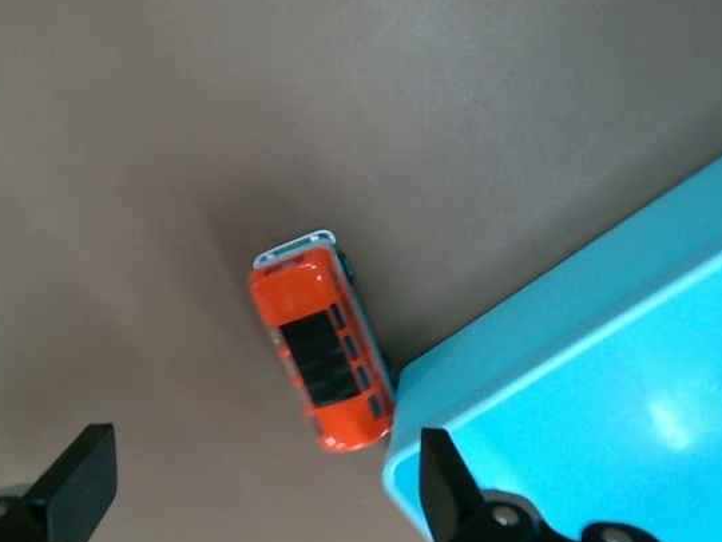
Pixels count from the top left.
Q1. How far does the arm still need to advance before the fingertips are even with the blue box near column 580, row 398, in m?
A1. 0.14 m

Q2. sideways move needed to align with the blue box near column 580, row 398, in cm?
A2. Right: 18 cm

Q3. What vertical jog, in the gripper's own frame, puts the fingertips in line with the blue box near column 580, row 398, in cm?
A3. Down: 4 cm

